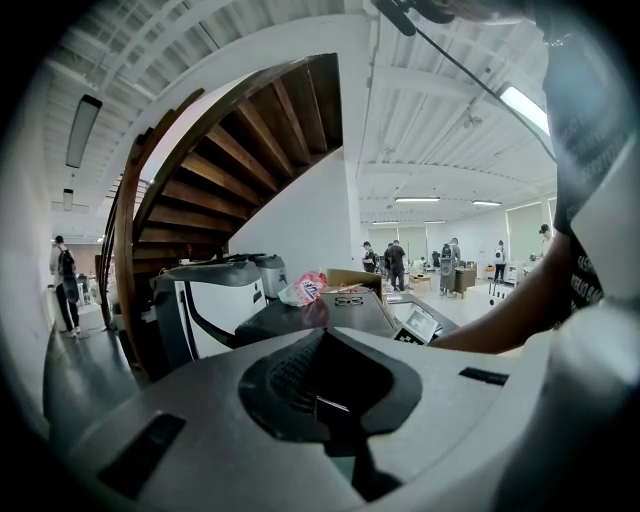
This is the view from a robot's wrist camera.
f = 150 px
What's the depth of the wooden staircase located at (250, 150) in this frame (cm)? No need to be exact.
approximately 117 centimetres
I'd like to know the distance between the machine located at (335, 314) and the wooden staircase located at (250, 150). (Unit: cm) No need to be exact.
approximately 153 centimetres
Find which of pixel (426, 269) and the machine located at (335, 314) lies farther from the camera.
pixel (426, 269)
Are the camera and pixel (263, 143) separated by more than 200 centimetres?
no
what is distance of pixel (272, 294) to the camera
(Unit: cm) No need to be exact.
approximately 144 centimetres
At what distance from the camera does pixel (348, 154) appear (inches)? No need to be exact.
approximately 68 inches
